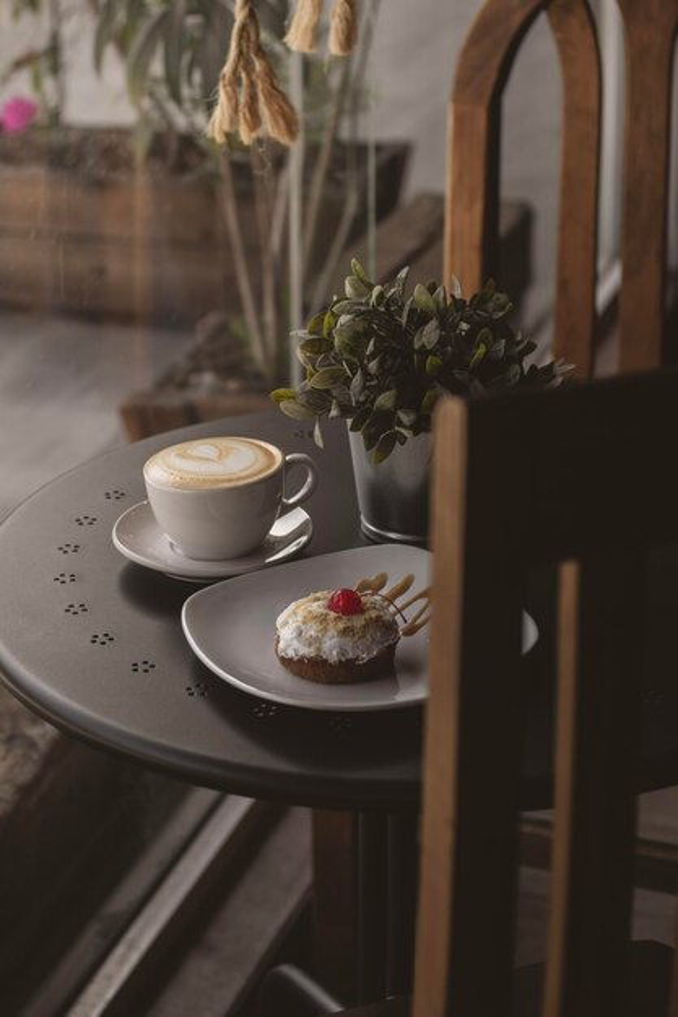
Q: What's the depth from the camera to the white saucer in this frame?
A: 1.77 m.
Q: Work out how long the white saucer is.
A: 0.15 m.
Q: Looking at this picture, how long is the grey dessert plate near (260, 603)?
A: 0.25 m.
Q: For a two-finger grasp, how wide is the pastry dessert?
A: 0.08 m.
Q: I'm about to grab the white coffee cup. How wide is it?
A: 0.09 m.
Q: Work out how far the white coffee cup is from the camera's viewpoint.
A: 1.75 m.
